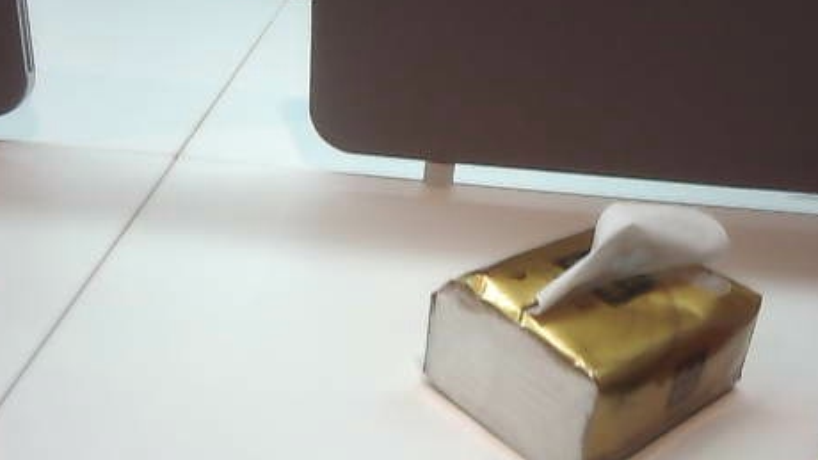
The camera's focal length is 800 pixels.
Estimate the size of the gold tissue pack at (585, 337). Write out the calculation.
True size ≈ 13.3 cm
Endpoints: (471, 414), (693, 266)
Size in the image = sqrt((693 - 471)^2 + (414 - 266)^2) = 267 px
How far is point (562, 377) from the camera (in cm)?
32.8
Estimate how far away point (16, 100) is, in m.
0.580
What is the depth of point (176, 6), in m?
1.083
